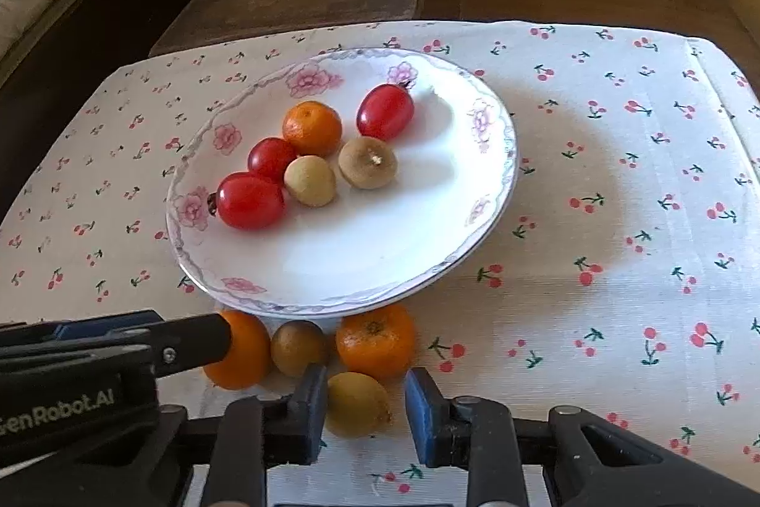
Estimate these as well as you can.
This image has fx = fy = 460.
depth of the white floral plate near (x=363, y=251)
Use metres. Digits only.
0.222

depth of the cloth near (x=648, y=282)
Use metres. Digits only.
0.186

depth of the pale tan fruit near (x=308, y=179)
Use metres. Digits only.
0.228

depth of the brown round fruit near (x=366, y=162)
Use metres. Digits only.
0.223

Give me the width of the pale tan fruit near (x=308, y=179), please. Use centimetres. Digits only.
2.6

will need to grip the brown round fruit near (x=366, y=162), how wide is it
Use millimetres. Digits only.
29

